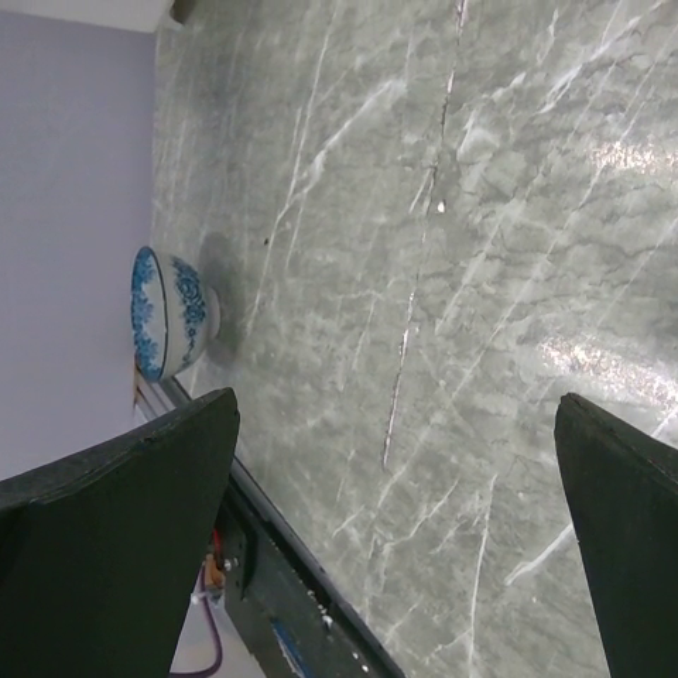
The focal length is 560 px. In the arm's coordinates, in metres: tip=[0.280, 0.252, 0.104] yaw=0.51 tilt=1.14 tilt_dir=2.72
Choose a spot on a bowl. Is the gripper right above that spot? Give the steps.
Bowl: at (173, 307)
Going straight down, the gripper lands at: (597, 377)
Offset right in the image ≈ -0.345 m
Offset up in the image ≈ 0.025 m
Image right, in the arm's axes = (cos(yaw), sin(yaw)) = (cos(0.51), sin(0.51)) = (0.873, 0.488)
Image up, in the arm's axes = (-sin(yaw), cos(yaw)) = (-0.488, 0.873)
Move = offset right × image right + offset up × image up = -0.345 × (0.873, 0.488) + 0.025 × (-0.488, 0.873) = (-0.313, -0.147) m
New position = tip + move = (0.280, 0.252) + (-0.313, -0.147) = (-0.033, 0.105) m
Distance to move = √((-0.313)² + (-0.147)²) = 0.346 m
Lined up (within 0.02 m)? 0.346 ≥ 0.02, so no
